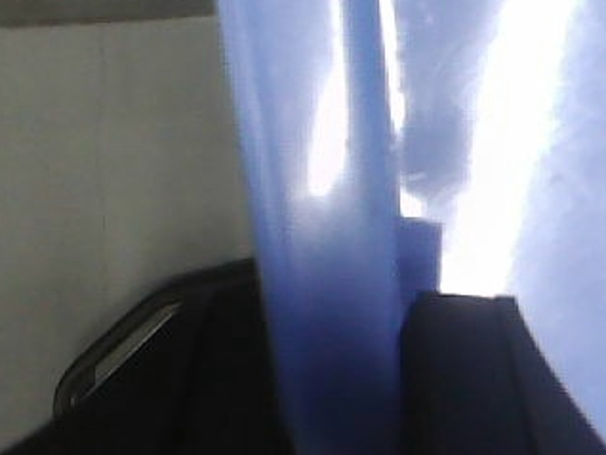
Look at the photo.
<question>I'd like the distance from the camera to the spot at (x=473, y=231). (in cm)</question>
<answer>about 16.5 centimeters</answer>
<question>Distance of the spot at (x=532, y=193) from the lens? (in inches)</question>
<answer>about 6.4 inches</answer>
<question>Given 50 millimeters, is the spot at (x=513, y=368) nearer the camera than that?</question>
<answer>no</answer>
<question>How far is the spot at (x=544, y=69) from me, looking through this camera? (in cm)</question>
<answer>about 15.6 centimeters</answer>
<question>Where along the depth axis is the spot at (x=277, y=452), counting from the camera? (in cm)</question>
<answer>about 9.1 centimeters</answer>
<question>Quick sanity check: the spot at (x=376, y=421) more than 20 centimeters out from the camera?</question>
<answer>no</answer>
